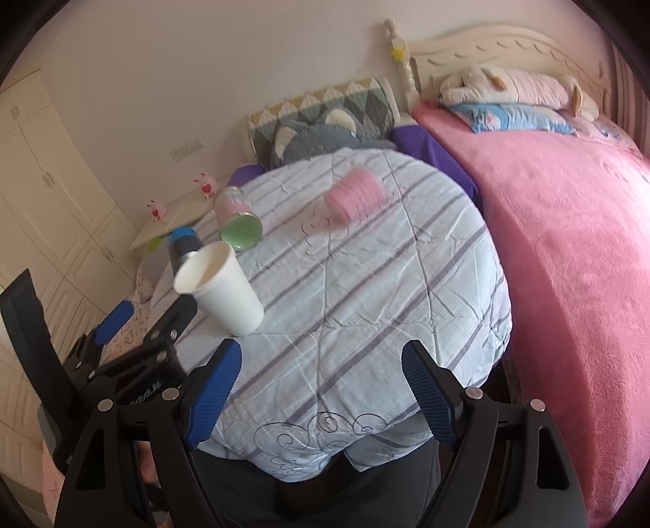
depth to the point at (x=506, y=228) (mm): 467
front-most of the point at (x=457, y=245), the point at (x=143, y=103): point at (x=457, y=245)
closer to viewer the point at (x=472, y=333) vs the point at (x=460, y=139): point at (x=472, y=333)
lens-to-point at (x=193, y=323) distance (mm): 319
